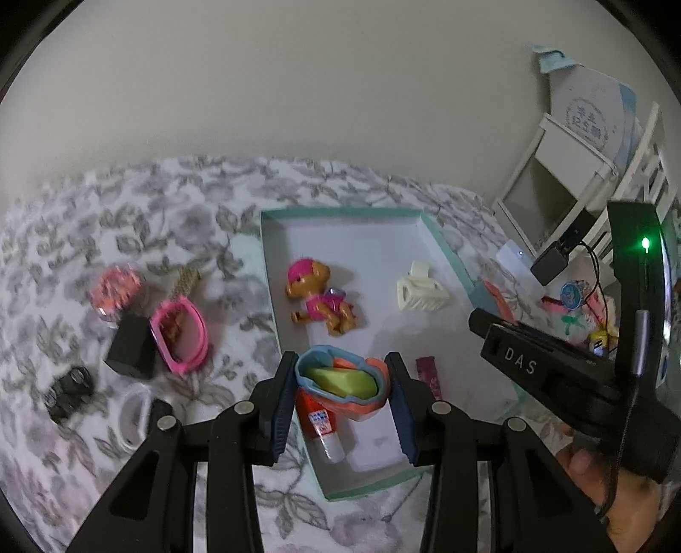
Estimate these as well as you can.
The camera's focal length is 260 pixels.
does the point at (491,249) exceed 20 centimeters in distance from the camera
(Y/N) Y
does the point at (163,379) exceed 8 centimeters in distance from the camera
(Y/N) Y
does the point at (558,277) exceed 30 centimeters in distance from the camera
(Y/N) Y
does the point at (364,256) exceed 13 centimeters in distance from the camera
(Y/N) Y
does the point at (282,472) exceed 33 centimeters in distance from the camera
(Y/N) N
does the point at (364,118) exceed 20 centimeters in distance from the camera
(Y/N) Y
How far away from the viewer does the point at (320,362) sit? 10.7 centimeters
